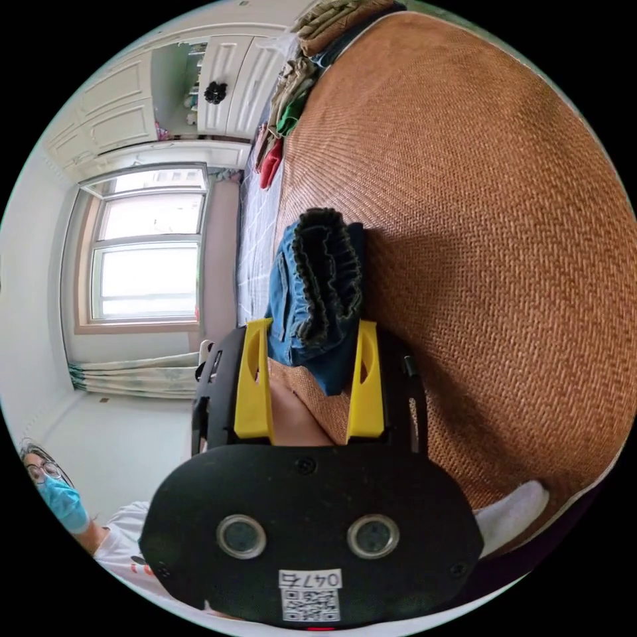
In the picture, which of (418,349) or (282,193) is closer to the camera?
(418,349)

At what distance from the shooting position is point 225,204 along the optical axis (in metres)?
1.746

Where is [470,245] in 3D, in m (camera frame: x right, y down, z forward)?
(0.096, -0.048, 0.089)

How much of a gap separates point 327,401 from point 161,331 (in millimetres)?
2272

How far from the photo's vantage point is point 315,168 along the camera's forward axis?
0.299 metres

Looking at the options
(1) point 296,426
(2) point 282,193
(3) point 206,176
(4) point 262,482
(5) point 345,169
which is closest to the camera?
(4) point 262,482

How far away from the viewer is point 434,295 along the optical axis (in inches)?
4.57

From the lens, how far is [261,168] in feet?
2.014

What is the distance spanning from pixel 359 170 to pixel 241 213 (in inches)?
85.02

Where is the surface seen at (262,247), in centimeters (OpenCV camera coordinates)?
(-24.7, -31.7, 74.0)

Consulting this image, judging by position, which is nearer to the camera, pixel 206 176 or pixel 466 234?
pixel 466 234

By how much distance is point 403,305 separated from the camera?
0.466 ft

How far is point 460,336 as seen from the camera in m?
0.099

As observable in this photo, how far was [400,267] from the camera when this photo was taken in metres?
0.143

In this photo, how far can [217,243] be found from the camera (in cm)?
180.1

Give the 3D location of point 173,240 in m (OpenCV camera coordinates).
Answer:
(-1.746, -0.966, 1.676)

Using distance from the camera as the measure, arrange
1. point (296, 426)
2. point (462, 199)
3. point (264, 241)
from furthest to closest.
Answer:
point (264, 241) → point (296, 426) → point (462, 199)

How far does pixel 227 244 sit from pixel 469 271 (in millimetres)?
2269

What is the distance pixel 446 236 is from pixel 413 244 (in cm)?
3.0

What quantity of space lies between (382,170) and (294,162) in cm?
41.8

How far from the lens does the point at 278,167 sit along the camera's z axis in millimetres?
576

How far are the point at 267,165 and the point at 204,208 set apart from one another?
67.05 inches
